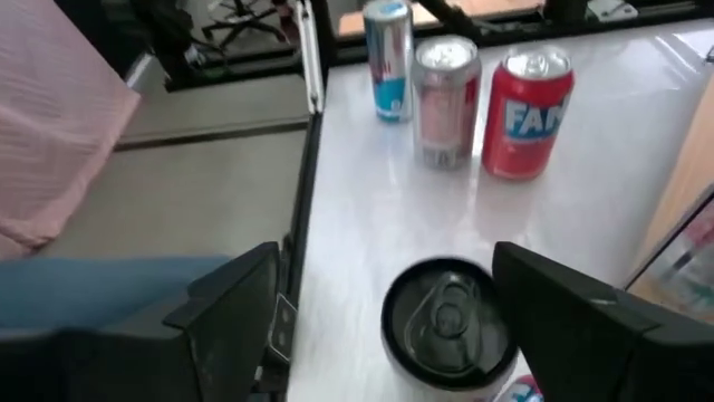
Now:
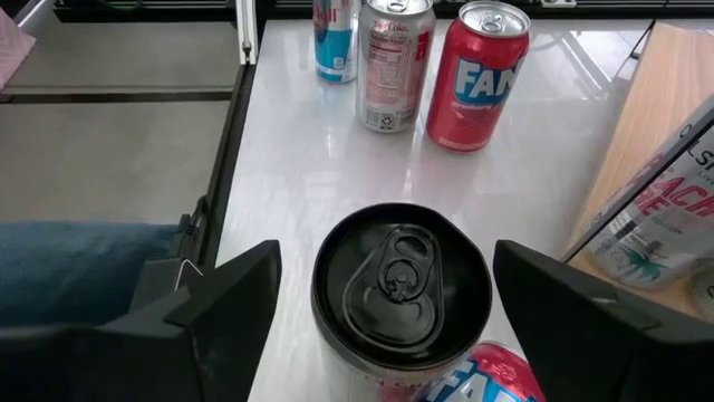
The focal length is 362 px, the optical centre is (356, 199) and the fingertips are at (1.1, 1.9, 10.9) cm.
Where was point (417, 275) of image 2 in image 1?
[461, 315]
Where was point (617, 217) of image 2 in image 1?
[670, 247]
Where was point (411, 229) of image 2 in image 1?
[456, 277]
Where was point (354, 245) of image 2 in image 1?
[413, 291]
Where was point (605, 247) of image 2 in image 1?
[665, 276]
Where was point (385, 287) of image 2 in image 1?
[436, 325]
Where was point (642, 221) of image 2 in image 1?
[697, 253]
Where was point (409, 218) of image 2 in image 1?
[455, 268]
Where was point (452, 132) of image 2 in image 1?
[506, 164]
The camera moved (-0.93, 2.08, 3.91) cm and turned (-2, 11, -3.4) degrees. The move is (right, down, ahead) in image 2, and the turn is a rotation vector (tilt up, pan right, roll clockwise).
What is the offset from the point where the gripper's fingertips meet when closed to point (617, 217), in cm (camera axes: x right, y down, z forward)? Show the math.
Same point in image 1: (670, 247)
Lens distortion: small
Corrected for the turn = (670, 247) rotated by (2, -11, 3.4) degrees = (561, 243)
Parallax in x = 561 − 617 = -56 px
Pixels from centre = 561 − 356 = 205 px
Depth = (focal length × move right − pixels from centre × move ahead) / parallax = (362 × (-0.93) − 205 × 3.91) / (-56) = (-336.66 − 801.55) / (-56) = -1138.21 / (-56) = 20.3 cm
Right of the camera ≈ 14.8 cm
Down from the camera ≈ 1.0 cm
Offset = (right, down, depth) − fingertips = (14.8, 1.0, 20.3) − (1.1, 1.9, 10.9) = (13.7, -0.9, 9.4) cm
Between the fingers? no
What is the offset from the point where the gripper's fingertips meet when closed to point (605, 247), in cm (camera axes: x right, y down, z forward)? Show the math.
Same point in image 1: (665, 276)
Lens distortion: small
Corrected for the turn = (665, 276) rotated by (2, -11, 3.4) degrees = (555, 268)
Parallax in x = 555 − 605 = -50 px
Pixels from centre = 555 − 356 = 199 px
Depth = (focal length × move right − pixels from centre × move ahead) / parallax = (362 × (-0.93) − 199 × 3.91) / (-50) = (-336.66 − 778.09) / (-50) = -1114.75 / (-50) = 22.3 cm
Right of the camera ≈ 15.5 cm
Down from the camera ≈ 3.0 cm
Offset = (right, down, depth) − fingertips = (15.5, 3.0, 22.3) − (1.1, 1.9, 10.9) = (14.4, 1.1, 11.4) cm
Between the fingers? no
